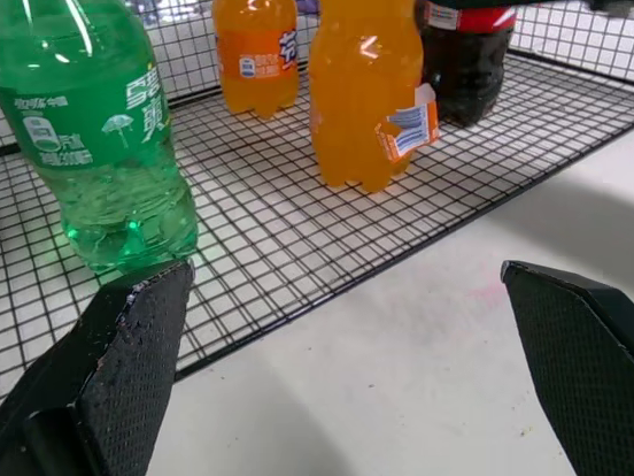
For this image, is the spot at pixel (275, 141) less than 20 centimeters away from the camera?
no
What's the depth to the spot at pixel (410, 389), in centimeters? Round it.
about 17 centimeters
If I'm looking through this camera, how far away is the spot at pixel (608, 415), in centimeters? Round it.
about 7 centimeters
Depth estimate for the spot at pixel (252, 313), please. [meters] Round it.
about 0.20 meters
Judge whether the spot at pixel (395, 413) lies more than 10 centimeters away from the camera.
yes
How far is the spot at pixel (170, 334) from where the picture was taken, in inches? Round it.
about 3 inches
